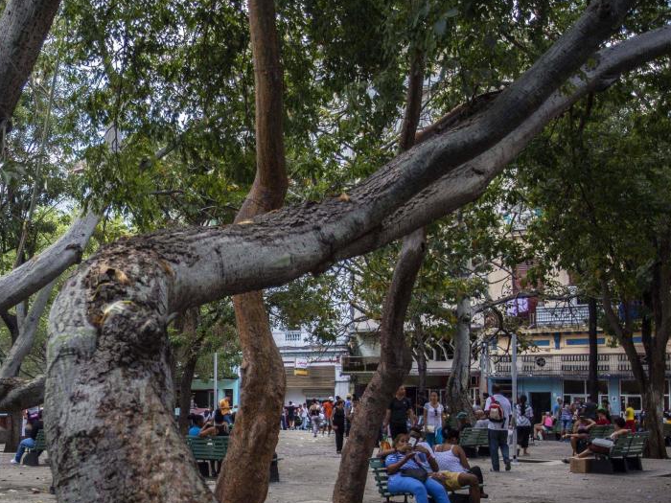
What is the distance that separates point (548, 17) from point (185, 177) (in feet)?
18.3

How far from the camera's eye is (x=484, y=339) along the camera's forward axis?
98.8ft

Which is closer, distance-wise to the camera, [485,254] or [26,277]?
[26,277]

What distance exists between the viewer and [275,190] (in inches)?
278

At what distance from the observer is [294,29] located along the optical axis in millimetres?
9817

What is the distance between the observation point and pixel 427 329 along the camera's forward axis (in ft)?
71.1

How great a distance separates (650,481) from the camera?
15988 mm

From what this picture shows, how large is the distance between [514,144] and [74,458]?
4.56 metres

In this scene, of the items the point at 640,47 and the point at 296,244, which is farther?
the point at 640,47

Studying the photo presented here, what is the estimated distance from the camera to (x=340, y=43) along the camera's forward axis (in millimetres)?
9553

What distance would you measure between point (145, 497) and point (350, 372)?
148 feet

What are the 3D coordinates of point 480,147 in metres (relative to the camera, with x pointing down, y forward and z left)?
(-0.68, 5.59, -0.94)

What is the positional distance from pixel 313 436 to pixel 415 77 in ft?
96.4

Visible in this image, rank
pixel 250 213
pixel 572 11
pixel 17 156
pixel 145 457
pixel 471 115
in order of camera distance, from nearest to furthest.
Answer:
pixel 145 457 < pixel 471 115 < pixel 250 213 < pixel 572 11 < pixel 17 156

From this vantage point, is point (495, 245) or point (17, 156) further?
point (17, 156)

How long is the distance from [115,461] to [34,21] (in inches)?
156

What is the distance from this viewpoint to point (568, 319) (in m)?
40.8

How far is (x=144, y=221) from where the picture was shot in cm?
950

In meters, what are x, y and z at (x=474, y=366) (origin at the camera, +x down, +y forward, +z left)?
(6.32, 47.12, -7.59)

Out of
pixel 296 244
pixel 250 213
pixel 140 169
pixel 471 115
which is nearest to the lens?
pixel 296 244

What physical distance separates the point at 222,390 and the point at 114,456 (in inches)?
2102

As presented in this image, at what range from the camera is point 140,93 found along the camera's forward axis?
378 inches

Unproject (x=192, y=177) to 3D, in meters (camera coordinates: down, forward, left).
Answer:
(-1.00, 11.49, 1.95)
